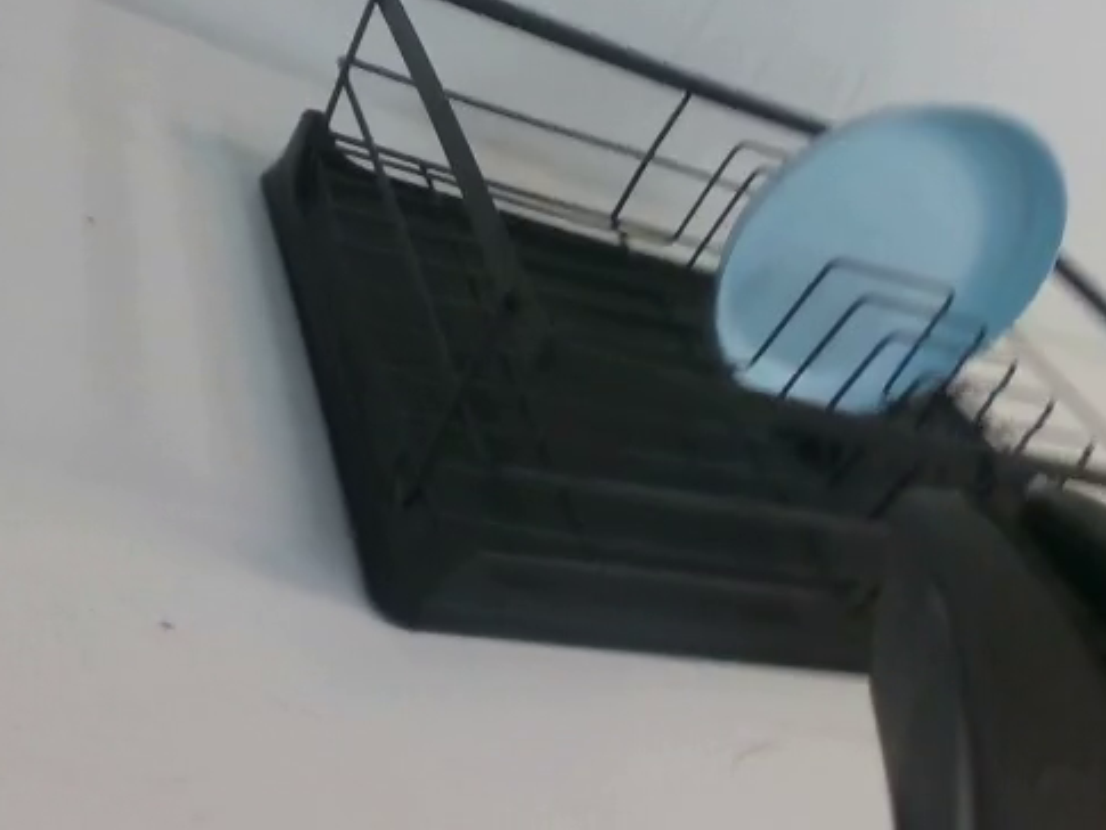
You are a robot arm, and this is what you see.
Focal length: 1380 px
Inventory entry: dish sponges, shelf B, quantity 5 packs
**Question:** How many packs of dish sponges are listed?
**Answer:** 5 packs

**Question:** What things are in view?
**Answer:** A dark dish rack, a light blue plate, a pale surface and dark gripper fingers are in view.

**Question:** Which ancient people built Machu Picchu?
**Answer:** The Inca

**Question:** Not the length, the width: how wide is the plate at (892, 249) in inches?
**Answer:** 7.0

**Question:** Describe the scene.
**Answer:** A dark dish rack with a tray base sits on a pale, whitish surface. A light blue plate stands upright between its wire slots. Dark gripper fingers reach in from the lower right corner.

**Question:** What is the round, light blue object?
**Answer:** A plate

